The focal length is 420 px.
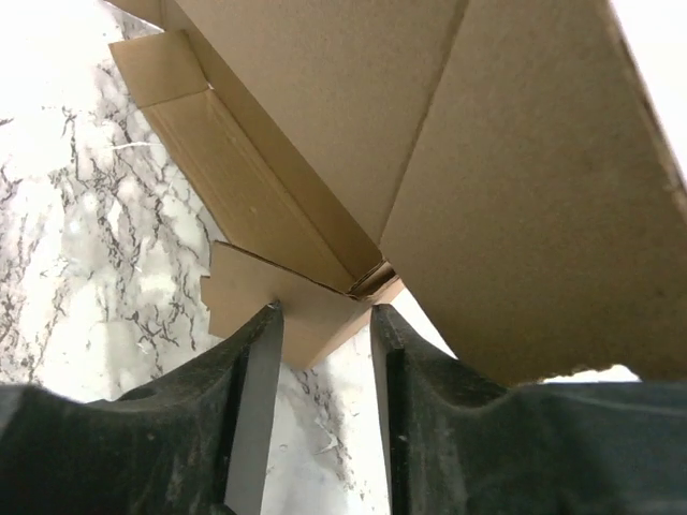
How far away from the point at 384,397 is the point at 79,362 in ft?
0.478

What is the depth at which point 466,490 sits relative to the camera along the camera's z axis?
1.95 inches

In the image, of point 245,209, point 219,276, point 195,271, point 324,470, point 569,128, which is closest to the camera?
point 569,128

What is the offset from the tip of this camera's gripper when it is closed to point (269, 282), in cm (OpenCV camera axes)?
(-2.0, -1.0, 0.3)

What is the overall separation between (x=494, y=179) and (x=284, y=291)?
0.310 feet

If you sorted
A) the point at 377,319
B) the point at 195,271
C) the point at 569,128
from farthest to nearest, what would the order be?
the point at 195,271 > the point at 377,319 > the point at 569,128

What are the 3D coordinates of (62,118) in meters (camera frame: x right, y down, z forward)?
(-0.155, -0.077, 0.228)

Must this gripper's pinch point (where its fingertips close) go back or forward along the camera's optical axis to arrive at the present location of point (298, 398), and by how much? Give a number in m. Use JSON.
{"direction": "forward", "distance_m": 0.052}

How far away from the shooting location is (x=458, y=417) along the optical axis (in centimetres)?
4.3

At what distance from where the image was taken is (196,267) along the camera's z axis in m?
0.215

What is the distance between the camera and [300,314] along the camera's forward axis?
162 mm

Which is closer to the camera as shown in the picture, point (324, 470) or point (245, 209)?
point (324, 470)

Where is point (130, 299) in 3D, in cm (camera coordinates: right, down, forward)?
(-10.1, 1.9, 19.8)

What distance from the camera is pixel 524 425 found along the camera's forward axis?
34 mm

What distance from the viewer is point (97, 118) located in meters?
0.235

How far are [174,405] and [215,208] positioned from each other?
0.182m

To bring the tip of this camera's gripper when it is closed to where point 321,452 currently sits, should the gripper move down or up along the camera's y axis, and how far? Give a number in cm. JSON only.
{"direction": "down", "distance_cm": 7.1}

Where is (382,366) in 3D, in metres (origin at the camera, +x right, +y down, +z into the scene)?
(0.009, 0.027, 0.107)

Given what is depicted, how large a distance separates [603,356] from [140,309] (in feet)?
0.615

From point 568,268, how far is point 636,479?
1.96 inches

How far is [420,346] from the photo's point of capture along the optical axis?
0.331 feet

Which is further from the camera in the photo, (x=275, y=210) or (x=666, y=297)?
(x=275, y=210)

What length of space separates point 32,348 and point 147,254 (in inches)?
2.43

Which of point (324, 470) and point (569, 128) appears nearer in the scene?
point (569, 128)

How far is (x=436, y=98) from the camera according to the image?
0.078 meters

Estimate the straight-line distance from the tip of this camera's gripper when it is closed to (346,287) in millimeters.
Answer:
82

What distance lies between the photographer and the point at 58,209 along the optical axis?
0.676 feet
